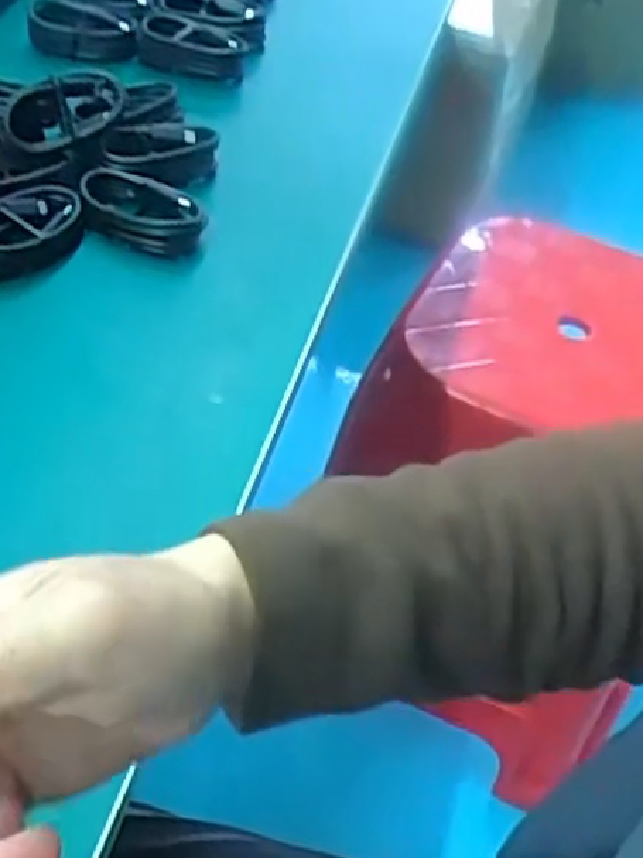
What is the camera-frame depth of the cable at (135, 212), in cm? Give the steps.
Edge pixels: (79, 186), (200, 238)
Real span parallel to the image plane ≈ 7.1 cm
Apparent span = √((200 - 79)² + (238 - 186)²) = 132 px
Focal length ≈ 1030 px
Distance from the camera = focal length · real span / apparent span = 1030 · 7.1 / 132 = 55.4 cm
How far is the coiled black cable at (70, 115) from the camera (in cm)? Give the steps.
Edge pixels: (1, 130), (124, 92)
Real span parallel to the image plane ≈ 7.2 cm
Apparent span = √((124 - 1)² + (130 - 92)²) = 129 px
Distance from the camera = focal length · real span / apparent span = 1030 · 7.2 / 129 = 57.5 cm
